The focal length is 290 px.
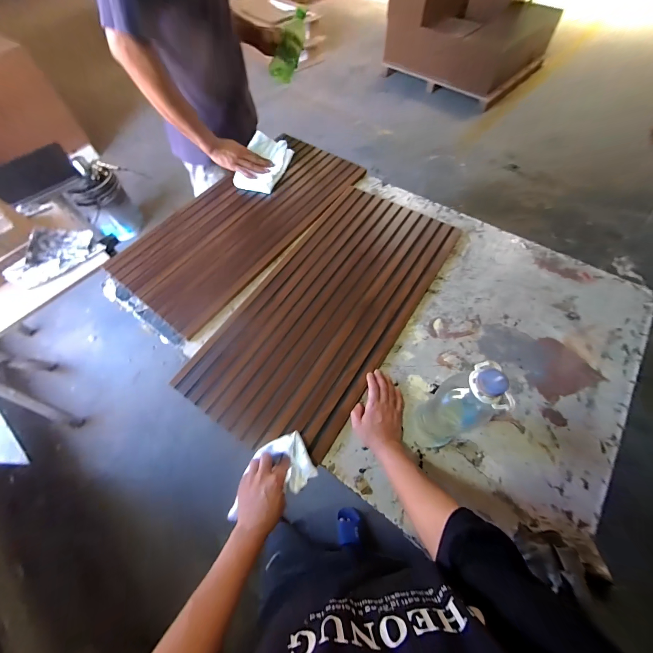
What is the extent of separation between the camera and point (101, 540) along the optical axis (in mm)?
1101

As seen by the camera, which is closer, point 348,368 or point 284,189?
point 348,368

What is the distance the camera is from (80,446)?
140.1 centimetres

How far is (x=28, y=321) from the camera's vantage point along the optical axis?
163.0 centimetres

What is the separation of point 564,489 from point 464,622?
467 millimetres

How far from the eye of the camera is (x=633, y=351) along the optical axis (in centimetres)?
67.9

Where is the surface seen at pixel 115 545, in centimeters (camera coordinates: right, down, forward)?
(-78.8, 81.6, 108.1)

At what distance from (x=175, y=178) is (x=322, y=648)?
8.518ft

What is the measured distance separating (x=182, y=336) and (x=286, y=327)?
256 millimetres

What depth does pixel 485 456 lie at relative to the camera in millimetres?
576

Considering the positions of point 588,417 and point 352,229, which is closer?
point 588,417

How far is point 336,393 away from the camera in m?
0.63

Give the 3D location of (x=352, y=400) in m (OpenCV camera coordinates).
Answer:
(0.055, 0.157, 0.619)

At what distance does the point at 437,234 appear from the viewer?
31.89 inches

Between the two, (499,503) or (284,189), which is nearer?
(499,503)

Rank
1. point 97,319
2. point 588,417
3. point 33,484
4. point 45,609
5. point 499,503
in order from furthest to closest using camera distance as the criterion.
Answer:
point 97,319 → point 33,484 → point 45,609 → point 588,417 → point 499,503

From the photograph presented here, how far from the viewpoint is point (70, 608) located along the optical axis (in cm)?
82.8

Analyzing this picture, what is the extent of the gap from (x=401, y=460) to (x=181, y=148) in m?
1.20

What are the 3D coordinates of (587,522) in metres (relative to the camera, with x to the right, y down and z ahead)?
(0.473, 0.355, 0.526)

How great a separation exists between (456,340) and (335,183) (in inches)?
24.48

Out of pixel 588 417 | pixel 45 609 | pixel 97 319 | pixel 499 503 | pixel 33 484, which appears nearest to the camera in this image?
pixel 499 503

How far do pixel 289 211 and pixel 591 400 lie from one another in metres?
0.90

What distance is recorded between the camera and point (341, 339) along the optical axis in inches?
26.60
